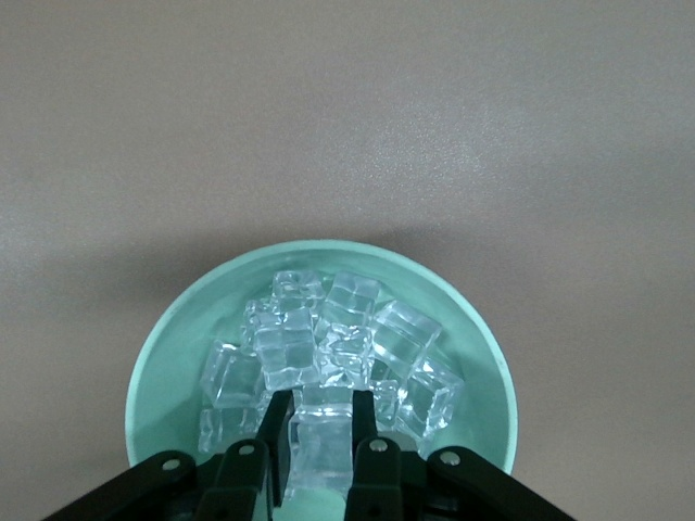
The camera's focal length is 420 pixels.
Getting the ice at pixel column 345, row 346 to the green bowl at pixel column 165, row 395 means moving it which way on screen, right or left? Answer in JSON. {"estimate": "left"}
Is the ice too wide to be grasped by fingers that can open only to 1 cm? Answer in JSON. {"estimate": true}
